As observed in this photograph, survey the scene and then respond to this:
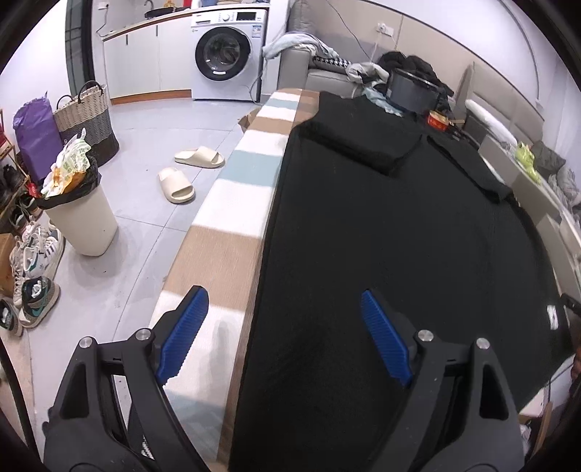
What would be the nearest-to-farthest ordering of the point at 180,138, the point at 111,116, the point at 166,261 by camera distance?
the point at 166,261 < the point at 180,138 < the point at 111,116

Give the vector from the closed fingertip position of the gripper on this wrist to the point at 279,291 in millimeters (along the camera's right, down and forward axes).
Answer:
(-2, 10, 26)

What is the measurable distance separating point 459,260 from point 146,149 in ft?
5.409

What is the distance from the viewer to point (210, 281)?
0.562ft

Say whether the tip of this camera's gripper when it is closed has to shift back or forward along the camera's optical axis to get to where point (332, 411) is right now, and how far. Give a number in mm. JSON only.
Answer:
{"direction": "back", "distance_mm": 28}

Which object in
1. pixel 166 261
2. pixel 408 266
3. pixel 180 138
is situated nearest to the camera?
pixel 408 266

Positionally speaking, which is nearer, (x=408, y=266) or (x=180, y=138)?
(x=408, y=266)

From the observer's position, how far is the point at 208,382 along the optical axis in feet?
0.390

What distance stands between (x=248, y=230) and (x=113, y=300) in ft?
2.485

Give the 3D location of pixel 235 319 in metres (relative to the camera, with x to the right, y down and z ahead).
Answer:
(-0.035, 0.067, 0.153)

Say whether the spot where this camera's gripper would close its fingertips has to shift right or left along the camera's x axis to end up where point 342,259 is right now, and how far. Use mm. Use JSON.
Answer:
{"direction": "right", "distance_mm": 51}

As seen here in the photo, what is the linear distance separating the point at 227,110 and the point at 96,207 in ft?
4.930

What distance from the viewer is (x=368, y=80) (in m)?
1.416

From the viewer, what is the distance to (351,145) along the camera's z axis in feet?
1.015

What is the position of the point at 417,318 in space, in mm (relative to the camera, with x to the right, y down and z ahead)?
(111, 74, 148)

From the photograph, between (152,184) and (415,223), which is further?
(152,184)

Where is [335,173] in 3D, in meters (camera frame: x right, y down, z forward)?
(0.066, -0.070, 0.268)

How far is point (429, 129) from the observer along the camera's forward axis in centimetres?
52.2

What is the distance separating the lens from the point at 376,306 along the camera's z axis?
92 millimetres

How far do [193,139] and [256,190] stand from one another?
136.3 centimetres

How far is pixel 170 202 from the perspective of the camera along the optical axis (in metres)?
0.951

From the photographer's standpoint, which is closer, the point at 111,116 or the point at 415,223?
the point at 415,223

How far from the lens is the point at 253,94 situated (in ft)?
5.992

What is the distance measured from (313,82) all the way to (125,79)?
224.3cm

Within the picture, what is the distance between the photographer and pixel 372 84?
1.374m

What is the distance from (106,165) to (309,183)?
5.099ft

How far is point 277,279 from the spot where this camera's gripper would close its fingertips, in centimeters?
3.2
